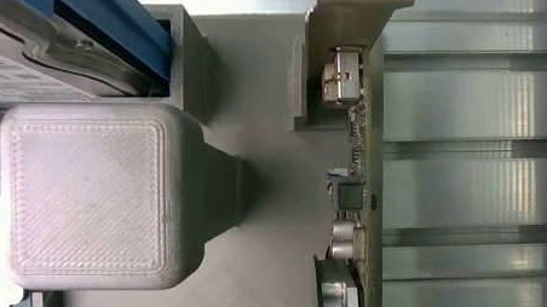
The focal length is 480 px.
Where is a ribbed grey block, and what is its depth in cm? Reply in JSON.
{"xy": [97, 192], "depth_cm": 7.0}
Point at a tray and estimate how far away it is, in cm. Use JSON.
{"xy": [254, 301], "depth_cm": 21.4}
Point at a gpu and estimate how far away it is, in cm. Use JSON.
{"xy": [366, 192], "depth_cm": 14.2}
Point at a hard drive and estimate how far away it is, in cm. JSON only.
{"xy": [11, 57], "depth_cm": 11.8}
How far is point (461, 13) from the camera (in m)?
0.215
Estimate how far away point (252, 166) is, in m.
0.212
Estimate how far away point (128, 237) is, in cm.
7.1
